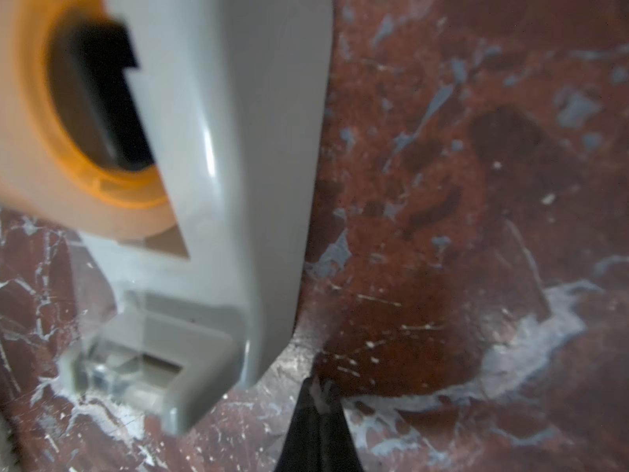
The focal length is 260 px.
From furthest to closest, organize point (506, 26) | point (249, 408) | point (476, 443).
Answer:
1. point (249, 408)
2. point (476, 443)
3. point (506, 26)

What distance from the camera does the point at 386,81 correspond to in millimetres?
73

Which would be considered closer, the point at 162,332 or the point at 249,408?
the point at 162,332

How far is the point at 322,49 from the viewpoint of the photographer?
6.8cm

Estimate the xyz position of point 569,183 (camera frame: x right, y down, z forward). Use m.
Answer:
(0.064, -0.012, 0.066)

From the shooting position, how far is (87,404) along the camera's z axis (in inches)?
5.44

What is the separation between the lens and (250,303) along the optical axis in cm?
6.4

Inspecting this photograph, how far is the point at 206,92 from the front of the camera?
0.039 metres

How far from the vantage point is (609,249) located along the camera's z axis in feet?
0.217

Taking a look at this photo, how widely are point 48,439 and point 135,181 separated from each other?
205 mm

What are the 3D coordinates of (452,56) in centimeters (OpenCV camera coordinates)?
(3.5, -4.3, 6.8)

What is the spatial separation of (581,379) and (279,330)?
0.086 metres

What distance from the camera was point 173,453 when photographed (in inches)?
4.99

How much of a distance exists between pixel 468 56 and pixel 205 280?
83mm

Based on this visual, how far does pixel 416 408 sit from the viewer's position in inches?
3.47

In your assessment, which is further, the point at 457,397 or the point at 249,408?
the point at 249,408

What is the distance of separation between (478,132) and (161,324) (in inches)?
3.79
